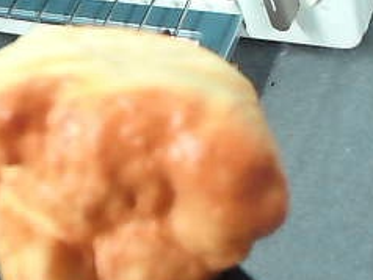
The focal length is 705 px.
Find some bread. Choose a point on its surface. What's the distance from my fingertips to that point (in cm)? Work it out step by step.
Where the fingertips would meet: at (110, 240), depth ~ 12.3 cm
Bread: at (112, 205), depth ~ 8.3 cm
Forward = object depth - fingertip depth = 8.3 - 12.3 = -4.0 cm
Right of the fingertips ~ 0.0 cm
Down from the fingertips ~ -1.4 cm
Total distance = sqrt(forward**2 + right**2 + down**2) = sqrt((-4.0)**2 + 0.0**2 + (-1.4)**2) = 4.2 cm
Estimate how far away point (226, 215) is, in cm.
8.2
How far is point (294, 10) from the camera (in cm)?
35.7
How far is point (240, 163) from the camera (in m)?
0.081
